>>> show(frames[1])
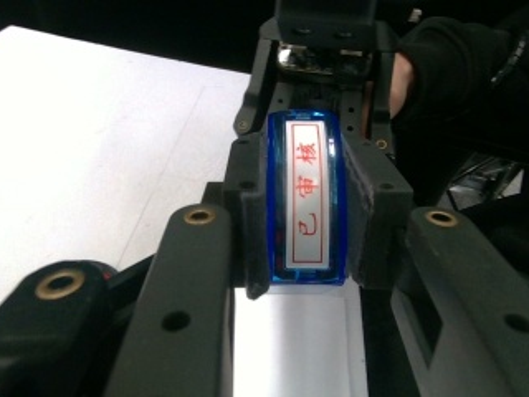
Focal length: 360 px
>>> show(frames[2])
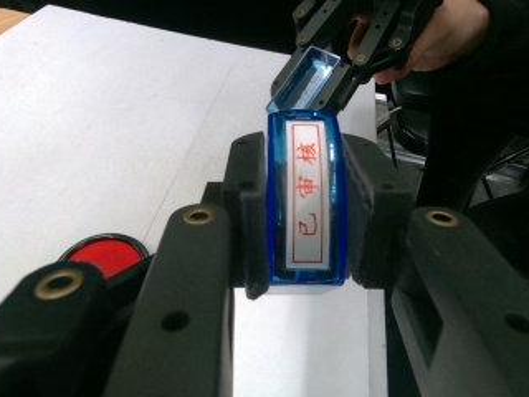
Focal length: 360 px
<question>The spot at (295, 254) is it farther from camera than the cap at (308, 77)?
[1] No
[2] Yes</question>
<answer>[1] No</answer>
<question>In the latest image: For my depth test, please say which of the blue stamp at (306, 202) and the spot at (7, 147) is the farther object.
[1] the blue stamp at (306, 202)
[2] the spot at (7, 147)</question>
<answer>[2] the spot at (7, 147)</answer>
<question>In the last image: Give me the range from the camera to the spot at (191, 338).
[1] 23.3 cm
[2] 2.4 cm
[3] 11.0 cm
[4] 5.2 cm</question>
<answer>[4] 5.2 cm</answer>
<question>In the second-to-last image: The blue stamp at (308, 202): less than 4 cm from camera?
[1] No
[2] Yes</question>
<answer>[1] No</answer>
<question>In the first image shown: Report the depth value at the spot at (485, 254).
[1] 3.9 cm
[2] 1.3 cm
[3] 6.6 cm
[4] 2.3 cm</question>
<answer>[3] 6.6 cm</answer>
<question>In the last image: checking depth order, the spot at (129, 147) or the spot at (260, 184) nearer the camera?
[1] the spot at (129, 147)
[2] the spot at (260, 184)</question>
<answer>[2] the spot at (260, 184)</answer>
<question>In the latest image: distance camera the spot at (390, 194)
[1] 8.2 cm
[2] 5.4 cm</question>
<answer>[1] 8.2 cm</answer>
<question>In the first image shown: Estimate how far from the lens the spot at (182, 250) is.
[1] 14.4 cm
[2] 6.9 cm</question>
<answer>[2] 6.9 cm</answer>
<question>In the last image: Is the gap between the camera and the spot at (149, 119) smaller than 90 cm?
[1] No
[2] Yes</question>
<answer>[2] Yes</answer>
